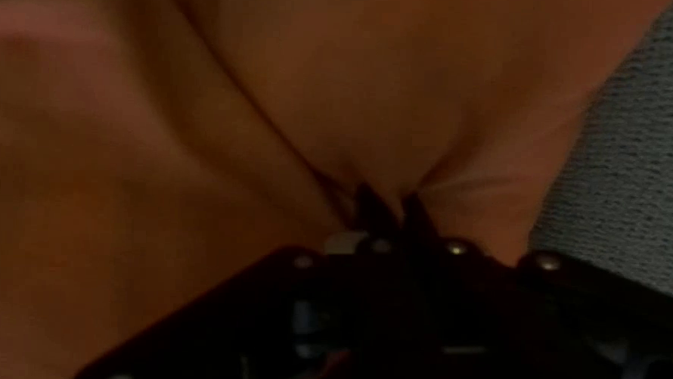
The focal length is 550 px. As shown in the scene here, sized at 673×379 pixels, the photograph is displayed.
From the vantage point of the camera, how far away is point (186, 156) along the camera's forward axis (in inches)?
6.14

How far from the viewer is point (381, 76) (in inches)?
6.16

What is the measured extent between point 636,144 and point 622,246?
0.037m

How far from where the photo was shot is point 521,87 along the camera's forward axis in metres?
0.157

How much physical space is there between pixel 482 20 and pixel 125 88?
10.4 centimetres

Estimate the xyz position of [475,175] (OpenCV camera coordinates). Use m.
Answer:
(0.038, -0.004, 0.157)

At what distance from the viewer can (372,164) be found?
0.521 feet

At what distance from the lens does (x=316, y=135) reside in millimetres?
160

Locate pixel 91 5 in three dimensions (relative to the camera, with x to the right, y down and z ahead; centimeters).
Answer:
(-7.6, -5.7, 16.4)

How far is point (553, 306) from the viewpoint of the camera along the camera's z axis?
0.118 metres

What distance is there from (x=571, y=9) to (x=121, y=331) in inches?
5.71

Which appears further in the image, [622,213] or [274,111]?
[622,213]

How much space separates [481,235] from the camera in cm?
15.7

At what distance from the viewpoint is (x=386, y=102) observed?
0.157m

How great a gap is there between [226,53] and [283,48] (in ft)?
0.065

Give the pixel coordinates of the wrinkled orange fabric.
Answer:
[23, 225]

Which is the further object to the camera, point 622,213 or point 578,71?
point 622,213
